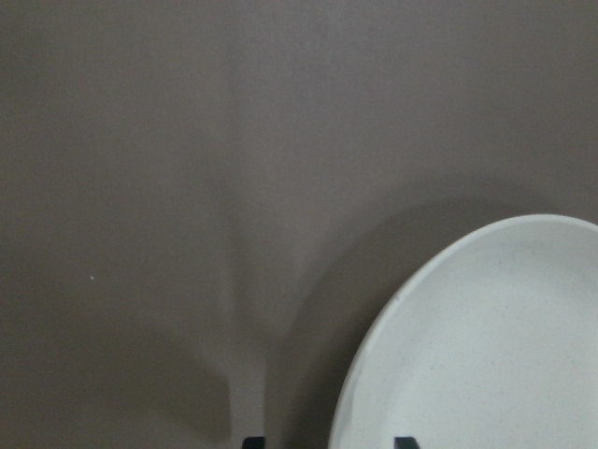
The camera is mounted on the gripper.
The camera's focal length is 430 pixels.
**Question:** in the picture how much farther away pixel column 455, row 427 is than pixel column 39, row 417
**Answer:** 4.2 centimetres behind.

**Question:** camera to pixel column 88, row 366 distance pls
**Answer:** It's roughly 14.9 centimetres from the lens.

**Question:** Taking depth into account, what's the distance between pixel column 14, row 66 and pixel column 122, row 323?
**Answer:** About 9.5 centimetres, straight-line.

